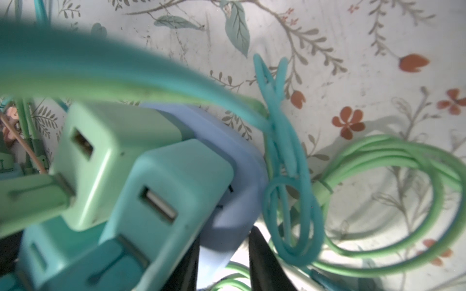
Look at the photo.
Query: Is the green adapter at pixel (109, 132) leftward or rightward of the gripper? Format: JSON
Result: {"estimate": "left"}
Query: Self-check: in my camera frame, up or down to aim at the green adapter at pixel (109, 132)? Format: JSON
Result: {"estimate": "up"}
